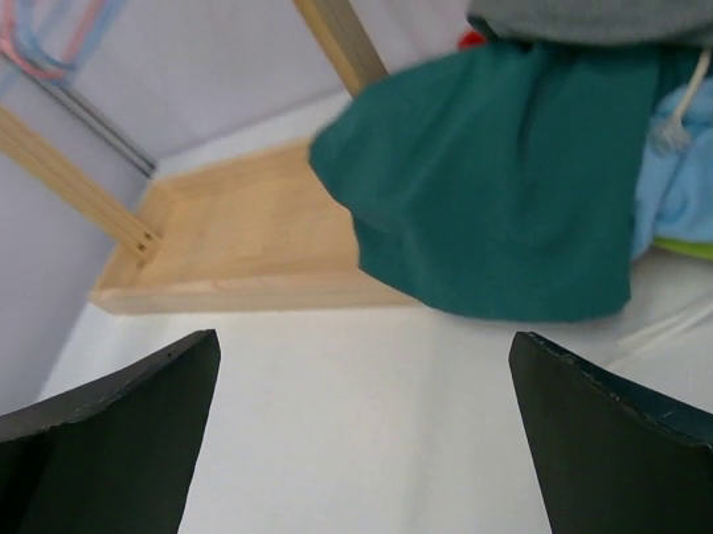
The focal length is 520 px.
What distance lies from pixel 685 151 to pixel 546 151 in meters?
0.083

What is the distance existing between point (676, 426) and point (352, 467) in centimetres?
41.3

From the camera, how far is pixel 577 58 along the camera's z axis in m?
0.359

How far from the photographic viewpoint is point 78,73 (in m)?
0.920

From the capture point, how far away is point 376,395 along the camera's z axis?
1.587ft

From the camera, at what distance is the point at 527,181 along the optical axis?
1.185 ft

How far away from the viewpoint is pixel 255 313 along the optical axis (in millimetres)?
636

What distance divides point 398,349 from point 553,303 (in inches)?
6.60

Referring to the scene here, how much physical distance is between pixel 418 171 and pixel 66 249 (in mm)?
775

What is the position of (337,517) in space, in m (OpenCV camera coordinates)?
(-0.017, 0.213, 0.436)

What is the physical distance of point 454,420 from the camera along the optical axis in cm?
43.3

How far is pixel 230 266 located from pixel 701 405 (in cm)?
55.7

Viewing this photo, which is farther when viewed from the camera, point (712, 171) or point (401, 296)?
point (401, 296)

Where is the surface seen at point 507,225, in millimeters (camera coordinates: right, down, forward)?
(106, -30, 371)

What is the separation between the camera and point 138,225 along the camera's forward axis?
0.832 meters

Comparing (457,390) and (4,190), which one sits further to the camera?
(4,190)

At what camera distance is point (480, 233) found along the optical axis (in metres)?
0.385

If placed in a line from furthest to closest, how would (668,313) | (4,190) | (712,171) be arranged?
(4,190) > (668,313) > (712,171)

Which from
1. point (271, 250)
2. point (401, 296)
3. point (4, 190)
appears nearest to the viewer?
point (401, 296)

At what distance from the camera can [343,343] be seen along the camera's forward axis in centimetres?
53.9

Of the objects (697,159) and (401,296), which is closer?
(697,159)

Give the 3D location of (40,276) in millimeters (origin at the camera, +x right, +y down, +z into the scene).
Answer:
(-539, 16, 883)

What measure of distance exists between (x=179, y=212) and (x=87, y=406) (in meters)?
0.837
